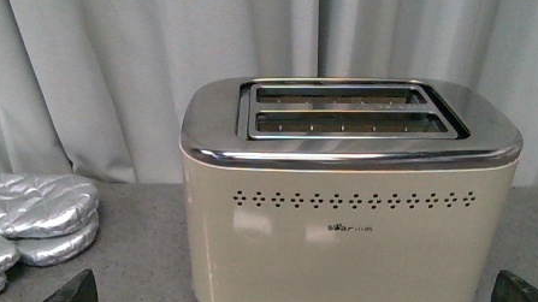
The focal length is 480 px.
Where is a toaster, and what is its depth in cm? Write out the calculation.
Location: (346, 199)
Edge pixels: (185, 203), (503, 203)
Apparent size = 503 − 185 = 318 px
Physical size ≈ 23.1 cm
Distance = focal length × physical size / apparent size = 480 × 23.1 / 318 = 34.9 cm
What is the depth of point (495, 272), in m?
0.476
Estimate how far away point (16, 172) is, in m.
0.616
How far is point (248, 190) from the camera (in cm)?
33.1
